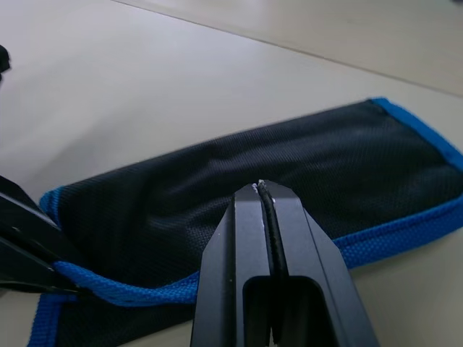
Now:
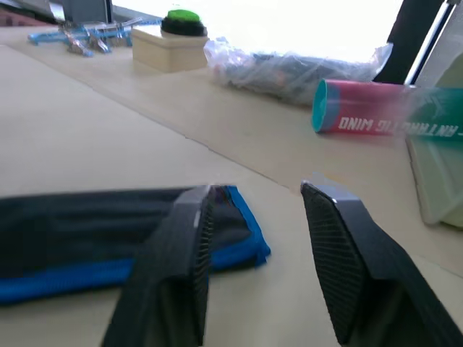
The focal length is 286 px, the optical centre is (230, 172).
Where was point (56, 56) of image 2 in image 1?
out of view
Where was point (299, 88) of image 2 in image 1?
out of view
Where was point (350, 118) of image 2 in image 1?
out of view
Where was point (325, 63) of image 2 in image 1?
out of view
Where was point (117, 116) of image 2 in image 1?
[175, 44]
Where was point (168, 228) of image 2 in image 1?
on the gripper
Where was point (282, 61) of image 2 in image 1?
out of view
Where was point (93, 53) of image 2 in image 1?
out of view
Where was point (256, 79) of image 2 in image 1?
out of view
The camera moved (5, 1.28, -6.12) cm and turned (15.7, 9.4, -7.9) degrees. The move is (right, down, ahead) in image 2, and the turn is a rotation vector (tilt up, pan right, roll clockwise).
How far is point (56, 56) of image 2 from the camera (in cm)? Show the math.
Match in image 1: out of view, so can't triangulate
Estimated depth ≈ 50.0 cm
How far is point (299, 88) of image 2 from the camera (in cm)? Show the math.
Match in image 1: out of view, so can't triangulate
Estimated depth ≈ 41.1 cm
